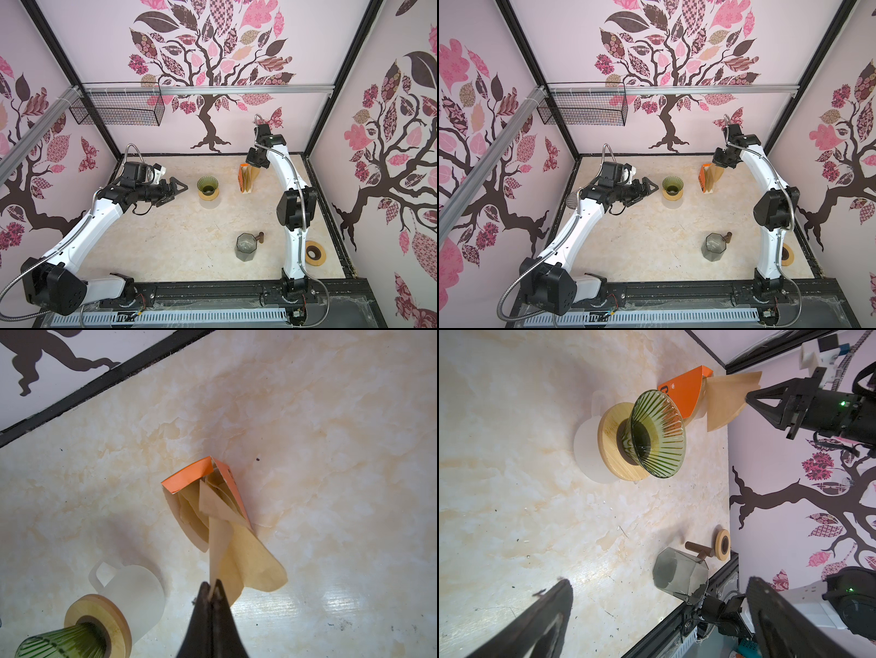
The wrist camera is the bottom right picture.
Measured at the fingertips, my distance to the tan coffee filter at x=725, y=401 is 0.37m.
